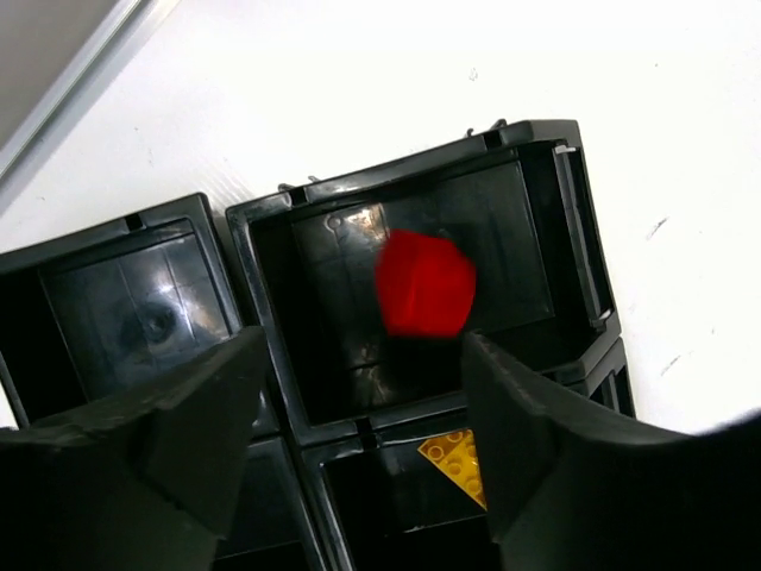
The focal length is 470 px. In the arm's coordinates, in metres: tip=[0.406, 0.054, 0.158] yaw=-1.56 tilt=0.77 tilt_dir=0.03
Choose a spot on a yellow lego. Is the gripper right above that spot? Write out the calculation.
Yellow lego: at (450, 452)
Spot straight below the gripper: (374, 292)
Error right in the picture: about 0.047 m
Error up in the picture: about -0.095 m
Picture right, in the arm's axes = (cos(yaw), sin(yaw)) = (cos(-1.56), sin(-1.56)) = (0.011, -1.000)
Picture up, in the arm's axes = (-sin(yaw), cos(yaw)) = (1.000, 0.011)
Move = error right * picture right + error up * picture up = 0.047 * (0.011, -1.000) + (-0.095) * (1.000, 0.011) = (-0.094, -0.048) m
Goal = tip + move = (0.406, 0.054) + (-0.094, -0.048) = (0.312, 0.006) m
Length of the move = sqrt((-0.094)^2 + (-0.048)^2) = 0.106 m
Lined up (within 0.02 m)? 0.106 >= 0.02, so no
